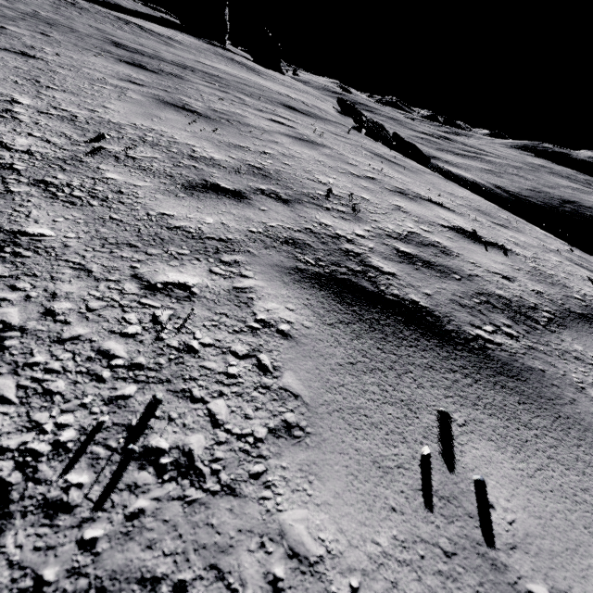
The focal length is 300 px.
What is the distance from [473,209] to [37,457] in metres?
5.65

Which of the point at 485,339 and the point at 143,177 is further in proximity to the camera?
the point at 143,177

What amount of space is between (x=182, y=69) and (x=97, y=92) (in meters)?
7.46

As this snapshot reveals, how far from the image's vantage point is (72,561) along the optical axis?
19.3 inches

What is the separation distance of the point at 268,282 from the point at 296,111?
29.3 ft

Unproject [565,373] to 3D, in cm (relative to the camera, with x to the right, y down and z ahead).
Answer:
(121, 35, 134)

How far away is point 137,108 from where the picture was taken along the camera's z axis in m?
3.24

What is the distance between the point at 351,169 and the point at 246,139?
132 cm

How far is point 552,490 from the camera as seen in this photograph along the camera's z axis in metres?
0.84

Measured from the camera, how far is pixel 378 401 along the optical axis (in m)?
0.93

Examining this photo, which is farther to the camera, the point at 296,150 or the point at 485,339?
the point at 296,150

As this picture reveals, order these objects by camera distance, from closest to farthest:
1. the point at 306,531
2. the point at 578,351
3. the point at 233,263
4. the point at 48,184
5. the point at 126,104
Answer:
the point at 306,531 < the point at 233,263 < the point at 48,184 < the point at 578,351 < the point at 126,104

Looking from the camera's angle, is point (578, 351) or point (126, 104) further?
point (126, 104)

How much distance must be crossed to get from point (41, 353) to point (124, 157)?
5.63 feet

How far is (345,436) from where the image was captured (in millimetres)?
799

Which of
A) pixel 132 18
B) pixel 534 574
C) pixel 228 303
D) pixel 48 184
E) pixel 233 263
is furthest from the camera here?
pixel 132 18

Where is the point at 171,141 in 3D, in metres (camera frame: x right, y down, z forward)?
(-1.10, -1.36, 2.61)

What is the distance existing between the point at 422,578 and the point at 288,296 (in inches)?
35.5

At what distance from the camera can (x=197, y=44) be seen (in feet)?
96.6

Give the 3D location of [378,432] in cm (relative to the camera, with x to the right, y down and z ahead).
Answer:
(23, 38, 84)

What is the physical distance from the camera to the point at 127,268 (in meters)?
1.11

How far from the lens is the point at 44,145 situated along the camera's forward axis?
1809 mm

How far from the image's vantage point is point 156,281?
109 centimetres
